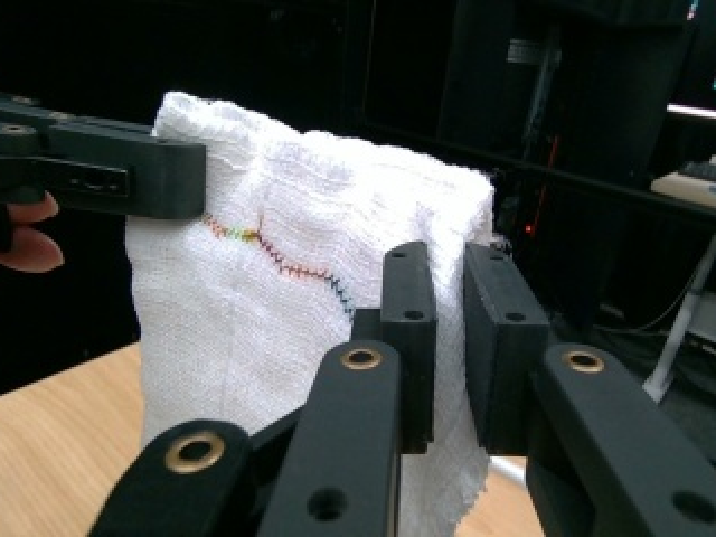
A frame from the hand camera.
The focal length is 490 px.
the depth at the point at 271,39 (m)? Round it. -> 1.30 m from the camera.
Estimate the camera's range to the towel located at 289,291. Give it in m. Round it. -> Estimated at 0.13 m.
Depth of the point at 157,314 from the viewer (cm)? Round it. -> About 16 cm from the camera.
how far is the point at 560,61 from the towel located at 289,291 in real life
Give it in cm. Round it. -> Roughly 196 cm.
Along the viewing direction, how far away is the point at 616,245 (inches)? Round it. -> Roughly 56 in.
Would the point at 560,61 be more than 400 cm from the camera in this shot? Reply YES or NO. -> NO
